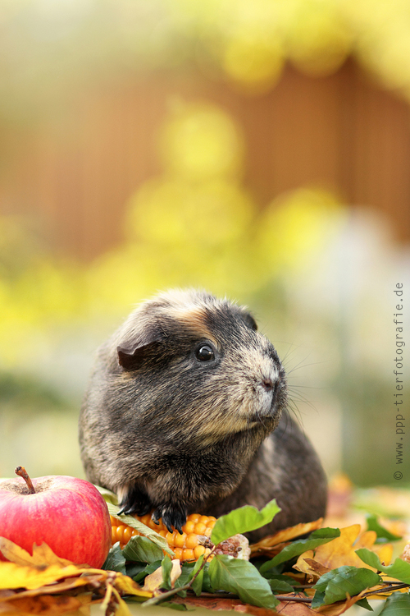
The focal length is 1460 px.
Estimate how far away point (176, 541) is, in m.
0.74
